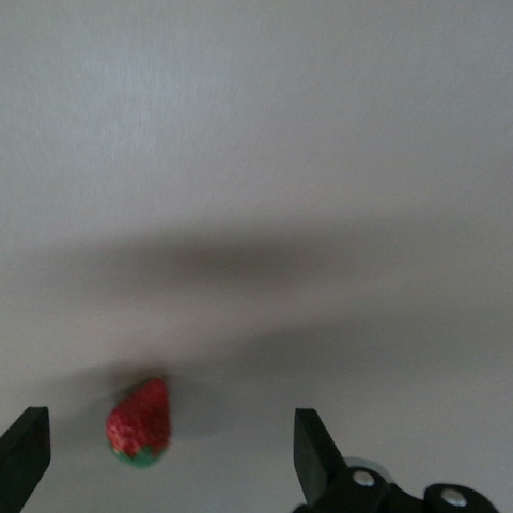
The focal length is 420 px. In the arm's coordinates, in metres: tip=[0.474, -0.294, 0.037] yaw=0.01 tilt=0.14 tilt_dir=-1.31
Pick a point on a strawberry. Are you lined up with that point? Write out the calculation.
Strawberry: at (137, 426)
Where the gripper would land: (175, 367)
Gap right in the picture ≈ -0.016 m
Gap up in the picture ≈ -0.012 m
Picture right, in the arm's axes = (cos(yaw), sin(yaw)) = (cos(0.01), sin(0.01)) = (1.000, 0.010)
Picture up, in the arm's axes = (-sin(yaw), cos(yaw)) = (-0.010, 1.000)
Move = gap right · picture right + gap up · picture up = -0.016 · (1.000, 0.010) + (-0.012) · (-0.010, 1.000) = (-0.016, -0.012) m
New position = tip + move = (0.474, -0.294) + (-0.016, -0.012) = (0.458, -0.306) m
Length of the move = √((-0.016)² + (-0.012)²) = 0.02000 m
Lined up (within 0.02 m)? 0.02000 ≥ 0.02, so no
